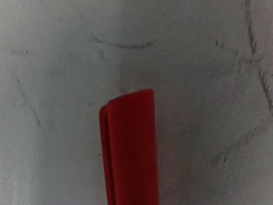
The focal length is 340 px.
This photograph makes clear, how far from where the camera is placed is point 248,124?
0.305 feet

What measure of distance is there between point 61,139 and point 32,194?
0.021 metres

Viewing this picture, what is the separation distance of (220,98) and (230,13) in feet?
0.082

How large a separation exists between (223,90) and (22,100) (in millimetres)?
60

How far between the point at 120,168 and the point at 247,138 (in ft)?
0.124

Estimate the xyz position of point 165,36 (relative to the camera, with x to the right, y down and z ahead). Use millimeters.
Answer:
(8, -19, 94)

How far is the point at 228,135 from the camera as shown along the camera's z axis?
9.4cm

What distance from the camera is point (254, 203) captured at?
0.094m

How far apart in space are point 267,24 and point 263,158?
0.039 m

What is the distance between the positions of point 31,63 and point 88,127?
26mm

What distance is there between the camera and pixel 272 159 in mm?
93

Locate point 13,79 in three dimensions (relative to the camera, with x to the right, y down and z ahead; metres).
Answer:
(-0.038, -0.008, 0.099)

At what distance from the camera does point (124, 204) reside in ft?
0.276

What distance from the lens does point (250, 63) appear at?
3.63 inches

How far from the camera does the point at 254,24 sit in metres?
0.092

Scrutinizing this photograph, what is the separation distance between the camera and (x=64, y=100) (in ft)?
0.320

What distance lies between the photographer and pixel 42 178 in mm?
99

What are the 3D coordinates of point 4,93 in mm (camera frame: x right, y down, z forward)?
(-41, -3, 99)
